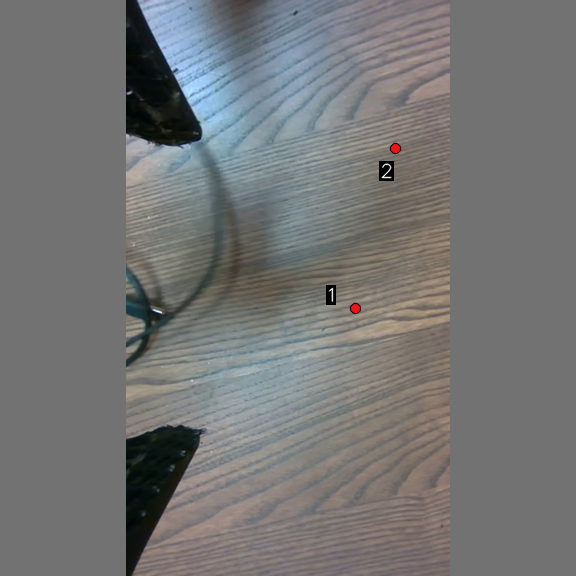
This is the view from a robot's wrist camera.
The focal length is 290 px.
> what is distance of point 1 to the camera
The depth is 22.0 cm.
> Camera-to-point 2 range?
21.3 cm or so.
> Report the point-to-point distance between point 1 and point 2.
Somewhere around 12.0 cm.
